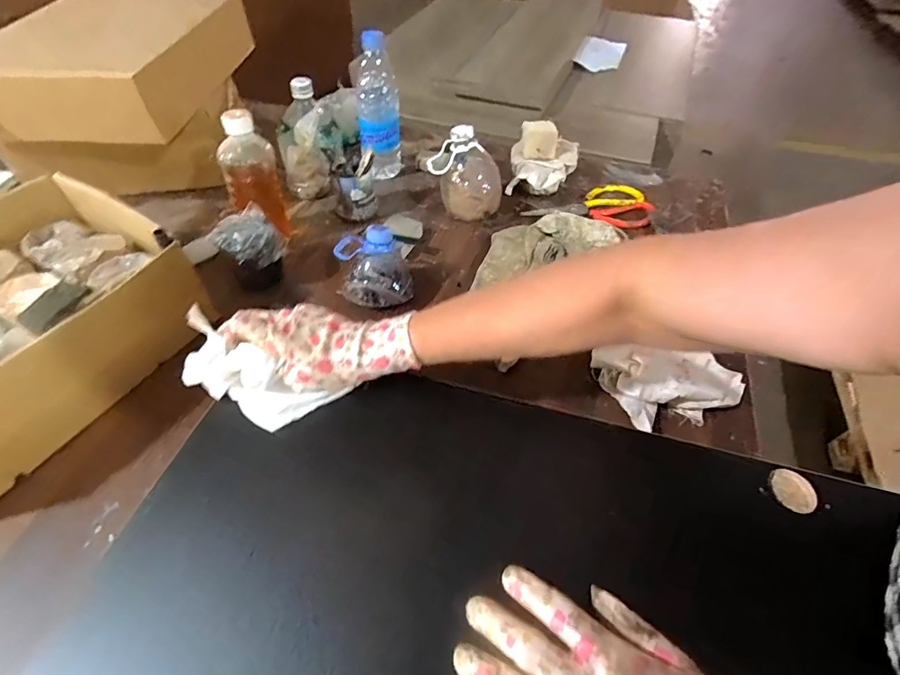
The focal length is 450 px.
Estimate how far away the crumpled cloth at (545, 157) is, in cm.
73.2
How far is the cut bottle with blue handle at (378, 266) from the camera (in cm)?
56.7
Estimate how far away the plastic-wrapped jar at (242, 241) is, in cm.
58.7
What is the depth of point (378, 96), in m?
0.683
